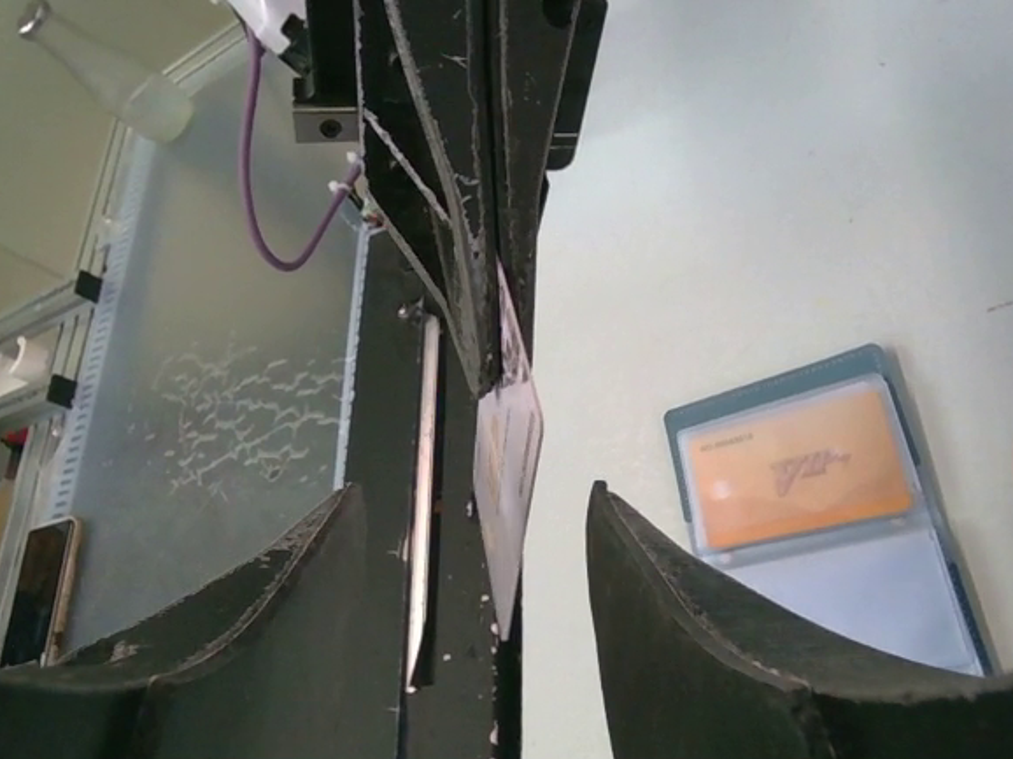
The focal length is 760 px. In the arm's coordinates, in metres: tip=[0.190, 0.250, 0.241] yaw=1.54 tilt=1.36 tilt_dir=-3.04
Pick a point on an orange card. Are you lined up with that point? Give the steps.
Orange card: at (801, 465)
Going straight down, the gripper lands at: (760, 647)
Offset right in the picture ~ 0.033 m
Offset up in the picture ~ 0.074 m
Picture right, in the arm's axes = (cos(yaw), sin(yaw)) = (cos(1.54), sin(1.54)) = (0.031, 1.000)
Picture up, in the arm's axes = (-sin(yaw), cos(yaw)) = (-1.000, 0.031)
Move = offset right * picture right + offset up * picture up = 0.033 * (0.031, 1.000) + 0.074 * (-1.000, 0.031) = (-0.073, 0.035) m
New position = tip + move = (0.190, 0.250) + (-0.073, 0.035) = (0.117, 0.285) m
Length of the move = sqrt((-0.073)**2 + 0.035**2) = 0.081 m
Lined up (within 0.02 m)? 0.081 >= 0.02, so no
